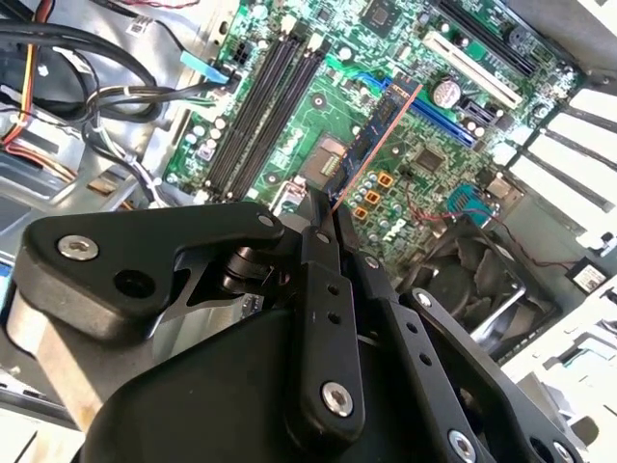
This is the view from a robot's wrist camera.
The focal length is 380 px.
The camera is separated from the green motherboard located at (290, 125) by 30.4 centimetres.
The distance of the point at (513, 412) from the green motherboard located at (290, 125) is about 26.1 centimetres.
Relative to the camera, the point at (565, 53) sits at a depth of 27.7 centimetres.
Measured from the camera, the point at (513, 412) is 8.2 centimetres away.
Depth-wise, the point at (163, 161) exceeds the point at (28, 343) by 25.3 centimetres.
